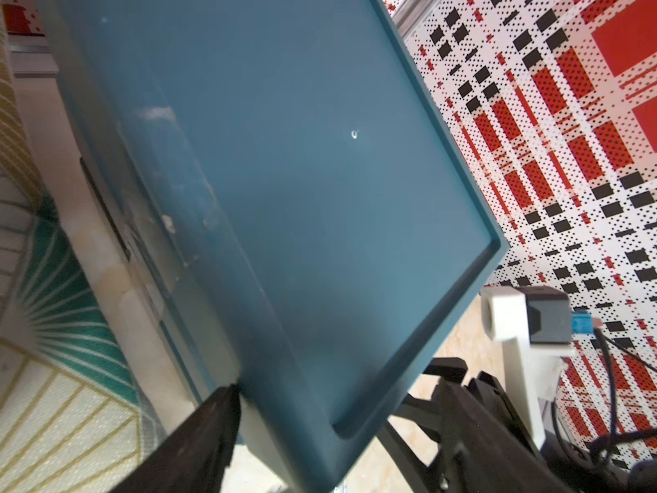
What distance separates the point at (216, 153) from the camera in cm? No need to be exact.
Answer:
about 10cm
Need depth of the point at (240, 68) from the camera. Report lengths in cm. No need to be exact.
Answer:
about 11cm
Estimate the distance that separates the point at (240, 68) and the point at (216, 153). Report lengths in cm. No need to be exact.
Answer:
about 4cm
How far is the point at (499, 198) away from the point at (607, 303) in cm? No need to be exact.
Answer:
about 25cm
Give the depth of the point at (499, 198) relative to the camera. Report lengths in cm. No need to be exact.
Answer:
about 53cm
Does the point at (513, 350) fall at a range of less than 30cm from the camera? (Y/N)
Answer:
Y
